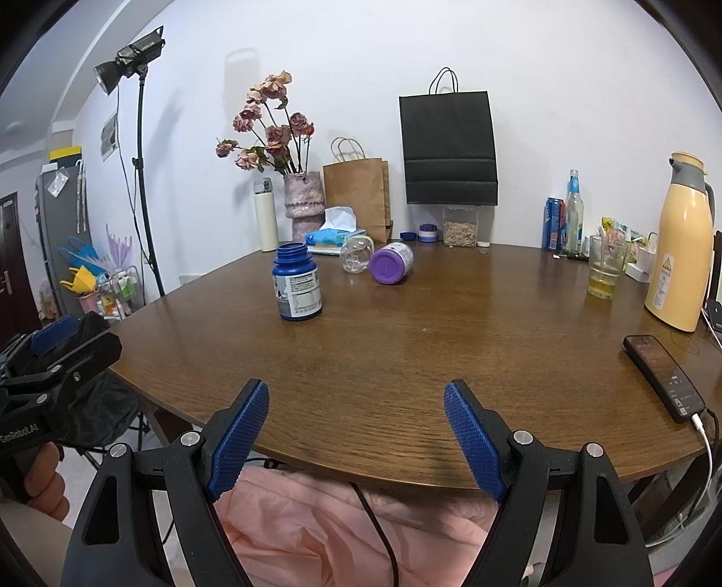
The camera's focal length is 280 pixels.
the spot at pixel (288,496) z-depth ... 0.183 m.
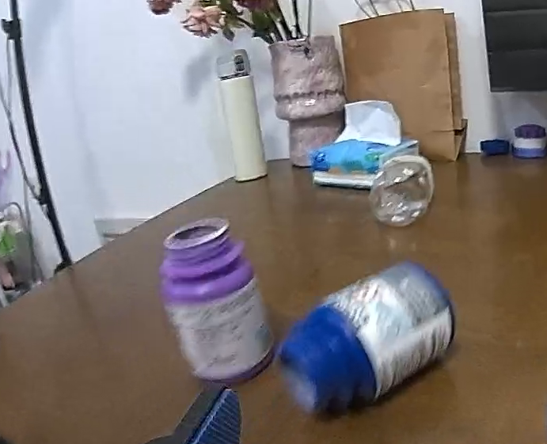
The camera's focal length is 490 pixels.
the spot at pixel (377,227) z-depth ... 0.544 m.
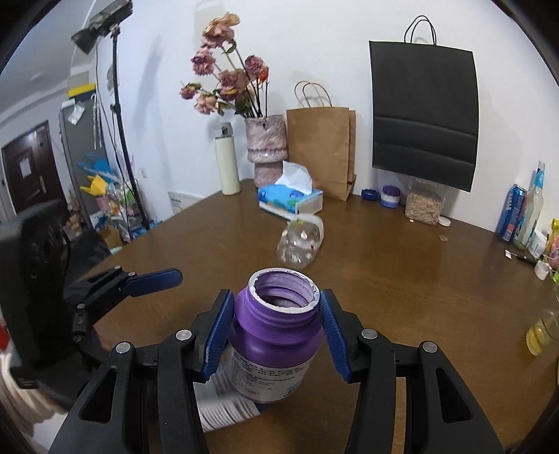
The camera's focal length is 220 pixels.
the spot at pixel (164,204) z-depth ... 1.434 m.
